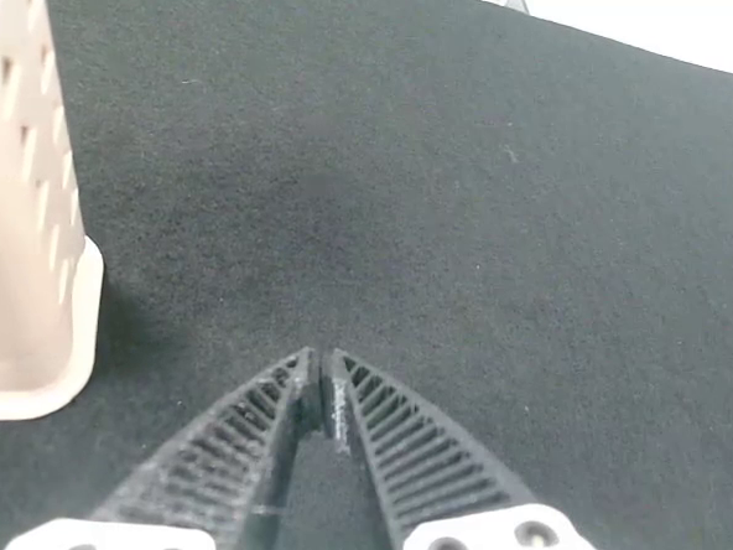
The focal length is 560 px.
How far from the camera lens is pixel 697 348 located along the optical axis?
24.0cm

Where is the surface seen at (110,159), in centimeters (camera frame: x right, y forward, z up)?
(-10.1, 22.1, 4.6)

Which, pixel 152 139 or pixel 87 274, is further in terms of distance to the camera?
pixel 152 139

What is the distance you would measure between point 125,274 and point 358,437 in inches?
5.06

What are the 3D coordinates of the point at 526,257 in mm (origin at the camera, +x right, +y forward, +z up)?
(70, 245, 8)

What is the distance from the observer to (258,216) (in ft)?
0.733

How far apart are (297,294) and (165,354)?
0.051 metres

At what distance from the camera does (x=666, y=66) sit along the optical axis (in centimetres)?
35.8

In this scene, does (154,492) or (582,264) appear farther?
(582,264)

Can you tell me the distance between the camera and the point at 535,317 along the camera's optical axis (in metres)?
0.229

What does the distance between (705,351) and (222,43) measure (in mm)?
259

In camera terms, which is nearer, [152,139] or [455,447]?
[455,447]

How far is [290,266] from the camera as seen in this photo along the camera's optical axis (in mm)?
214

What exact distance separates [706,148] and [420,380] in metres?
0.236

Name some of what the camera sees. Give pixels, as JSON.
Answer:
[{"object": "basket", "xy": [19, 224]}]

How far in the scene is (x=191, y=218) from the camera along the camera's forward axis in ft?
0.707

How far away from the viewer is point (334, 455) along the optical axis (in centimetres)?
18.0

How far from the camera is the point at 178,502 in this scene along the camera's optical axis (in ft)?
0.274
